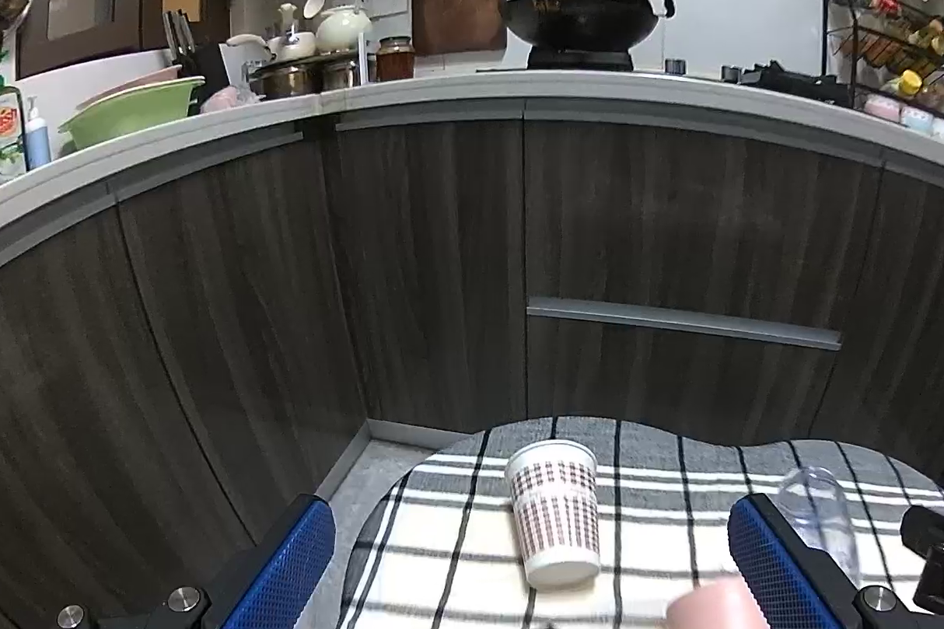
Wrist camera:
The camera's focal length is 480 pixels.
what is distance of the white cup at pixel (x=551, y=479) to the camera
Its depth is about 32.8 centimetres.

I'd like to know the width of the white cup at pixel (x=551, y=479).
Roughly 5.8 centimetres.

